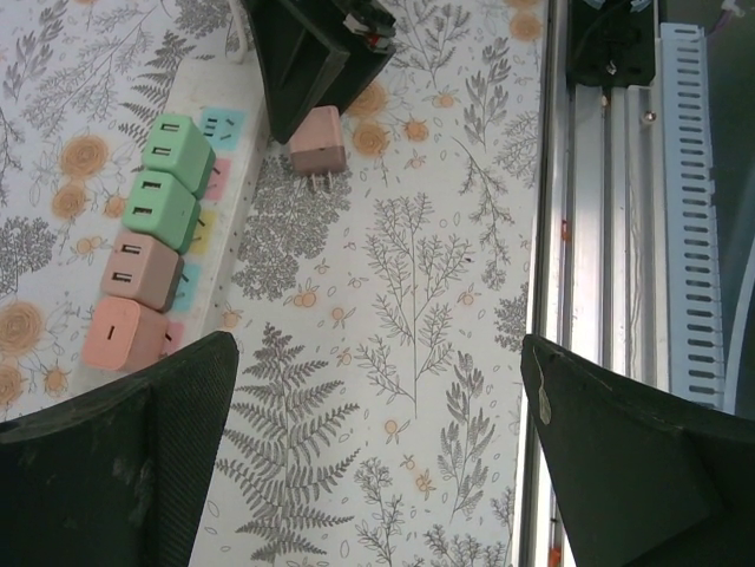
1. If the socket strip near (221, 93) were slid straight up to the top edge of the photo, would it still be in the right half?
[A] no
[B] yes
[A]
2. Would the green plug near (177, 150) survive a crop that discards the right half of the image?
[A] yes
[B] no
[A]
